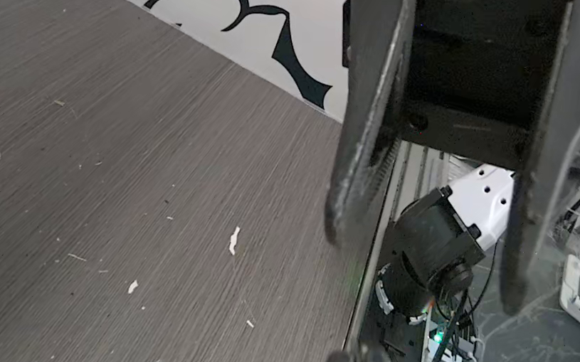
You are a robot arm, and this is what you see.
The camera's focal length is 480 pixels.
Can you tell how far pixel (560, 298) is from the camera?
Pixel (560, 298) sits about 654 millimetres away.
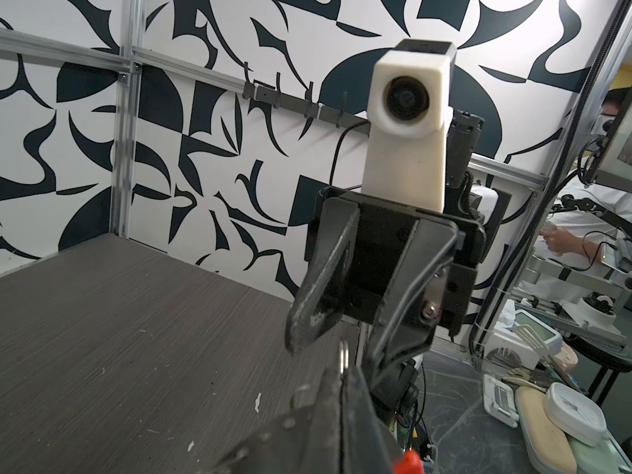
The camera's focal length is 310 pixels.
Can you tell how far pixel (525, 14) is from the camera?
Pixel (525, 14) sits about 557 millimetres away.
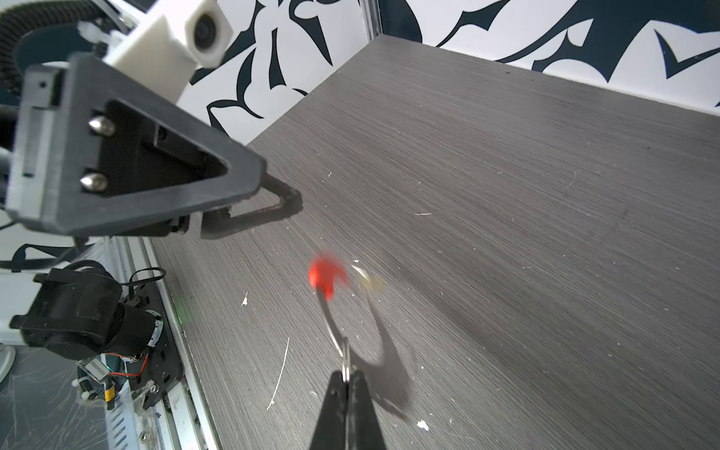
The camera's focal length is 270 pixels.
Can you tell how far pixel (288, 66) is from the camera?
Pixel (288, 66) sits about 654 millimetres away.
